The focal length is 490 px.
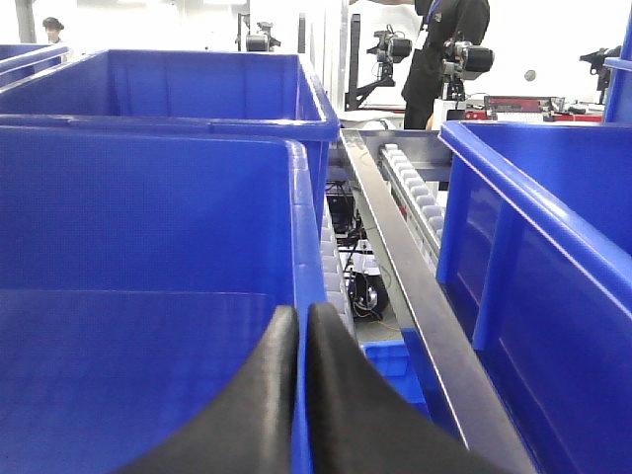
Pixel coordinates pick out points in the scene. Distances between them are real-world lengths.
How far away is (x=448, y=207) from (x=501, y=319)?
0.424 feet

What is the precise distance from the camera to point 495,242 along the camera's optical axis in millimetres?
378

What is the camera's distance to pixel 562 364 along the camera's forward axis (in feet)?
1.019

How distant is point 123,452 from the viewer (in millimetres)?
322

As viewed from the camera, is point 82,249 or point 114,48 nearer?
point 82,249

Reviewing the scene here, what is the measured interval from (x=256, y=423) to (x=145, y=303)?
1.391 ft

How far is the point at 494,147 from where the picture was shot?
46.3 cm

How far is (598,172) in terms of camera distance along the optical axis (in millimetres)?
485

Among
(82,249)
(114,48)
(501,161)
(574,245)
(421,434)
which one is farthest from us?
(114,48)

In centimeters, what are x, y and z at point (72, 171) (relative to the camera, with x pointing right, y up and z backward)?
(-20.0, 3.8, -42.1)

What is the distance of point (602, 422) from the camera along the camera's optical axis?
27.0 cm

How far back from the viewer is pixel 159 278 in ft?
1.546

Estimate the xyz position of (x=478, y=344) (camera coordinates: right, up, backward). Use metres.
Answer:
(0.147, -0.109, -0.415)

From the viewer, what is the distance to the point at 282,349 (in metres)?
0.092

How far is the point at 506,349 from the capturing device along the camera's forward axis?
0.387 metres

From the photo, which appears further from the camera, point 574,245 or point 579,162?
point 579,162

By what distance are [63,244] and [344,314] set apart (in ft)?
0.882

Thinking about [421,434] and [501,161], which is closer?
[421,434]

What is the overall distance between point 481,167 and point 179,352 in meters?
0.286

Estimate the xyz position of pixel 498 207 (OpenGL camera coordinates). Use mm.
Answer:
(154, 6, -390)

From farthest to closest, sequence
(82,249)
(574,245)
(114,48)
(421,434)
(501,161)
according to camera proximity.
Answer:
1. (114,48)
2. (82,249)
3. (501,161)
4. (574,245)
5. (421,434)

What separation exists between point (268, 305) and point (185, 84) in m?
0.534

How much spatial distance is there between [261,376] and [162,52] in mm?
855
